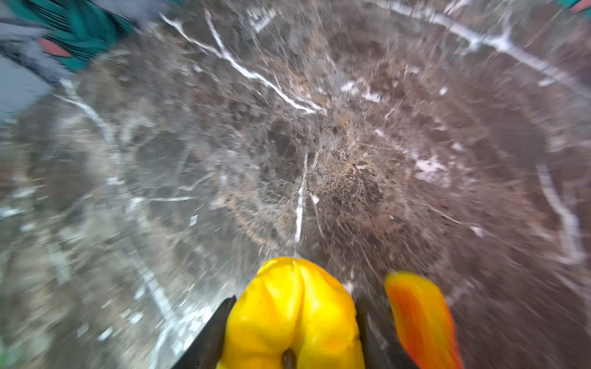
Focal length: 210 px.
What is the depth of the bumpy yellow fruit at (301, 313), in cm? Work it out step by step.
True size ≈ 4.9 cm
Opposite edges: (230, 313), (355, 313)
Size in pixels = 355 − 230 = 125 px
Depth = focal length × true size / size in pixels = 210 × 4.9 / 125 = 8.2 cm
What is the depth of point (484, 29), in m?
0.231
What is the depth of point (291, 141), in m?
0.220
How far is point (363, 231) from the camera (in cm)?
18.8
